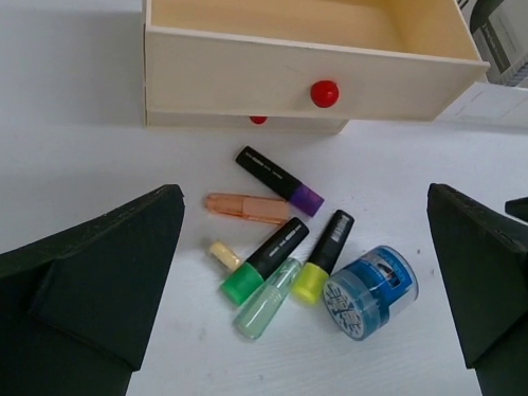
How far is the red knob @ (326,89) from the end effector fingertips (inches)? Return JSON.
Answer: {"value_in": 5.2}
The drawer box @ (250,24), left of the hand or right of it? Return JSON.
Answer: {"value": "left"}
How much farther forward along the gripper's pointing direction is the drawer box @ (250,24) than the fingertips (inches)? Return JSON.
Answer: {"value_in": 7.7}
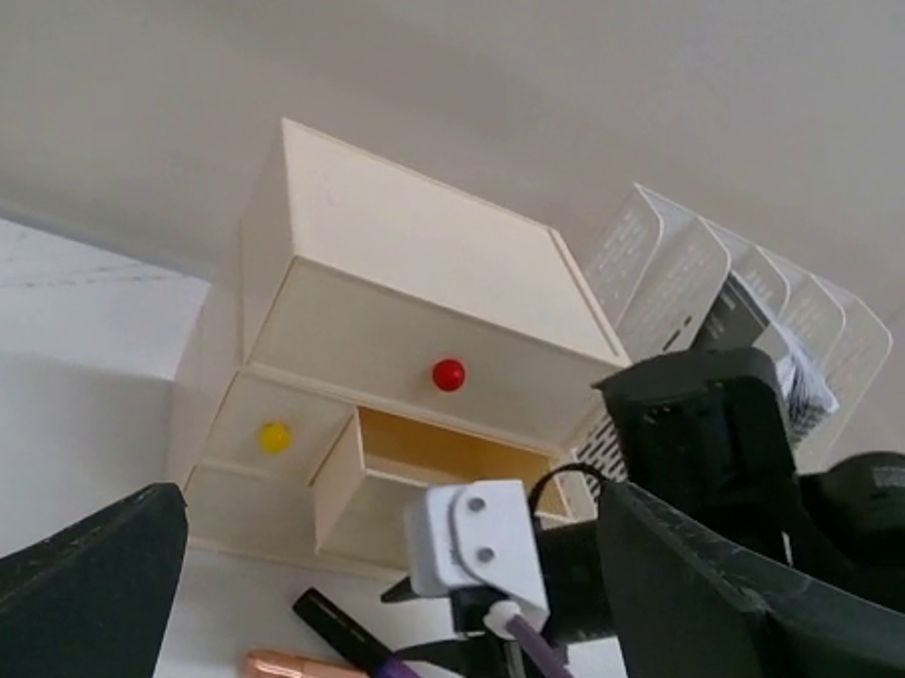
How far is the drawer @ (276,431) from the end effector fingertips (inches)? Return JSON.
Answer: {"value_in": 12.7}
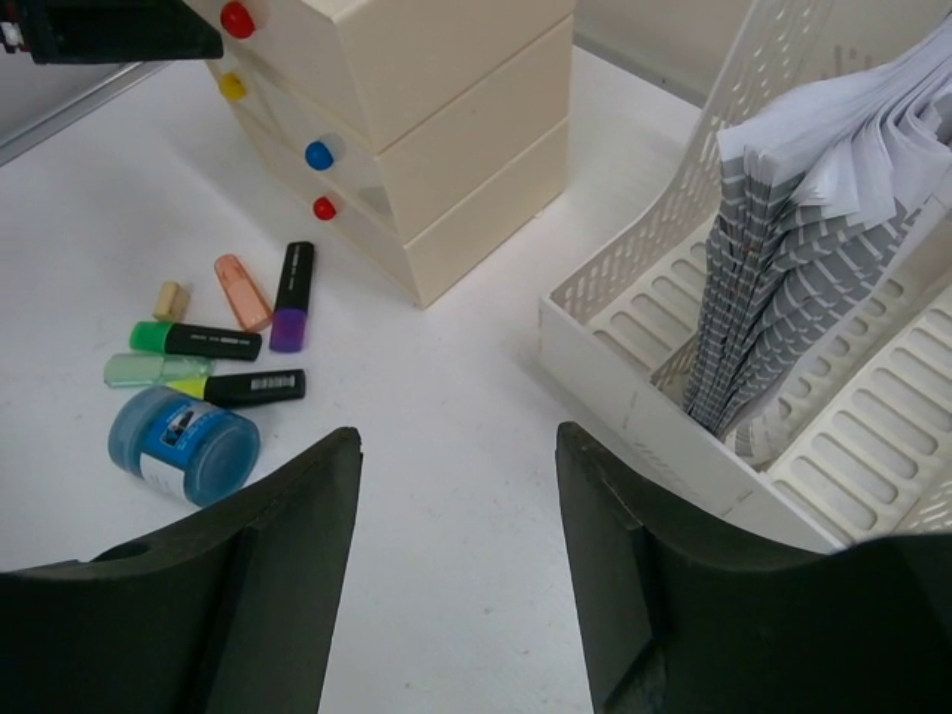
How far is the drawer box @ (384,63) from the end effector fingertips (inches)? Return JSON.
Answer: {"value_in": 8.8}
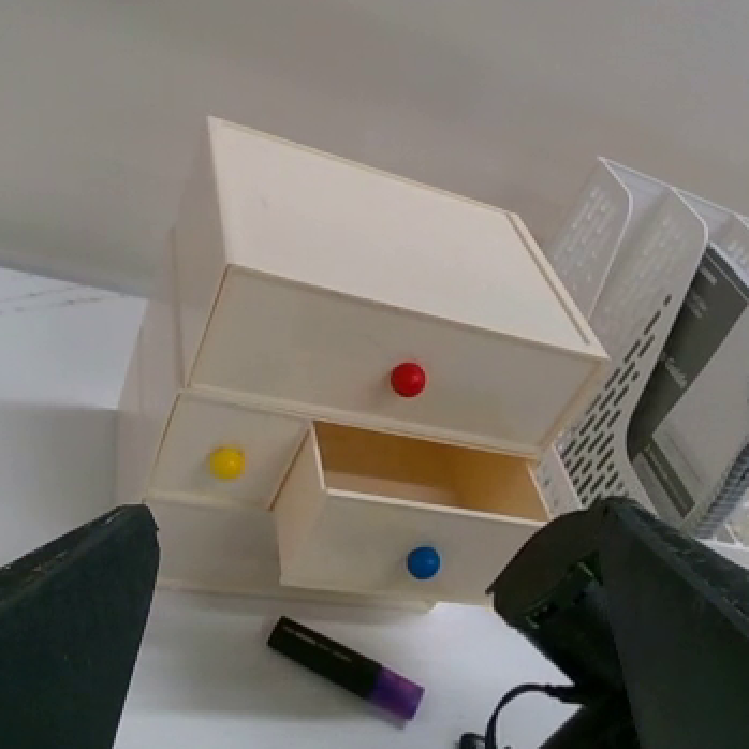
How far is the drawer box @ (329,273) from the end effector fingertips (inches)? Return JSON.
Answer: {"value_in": 11.3}
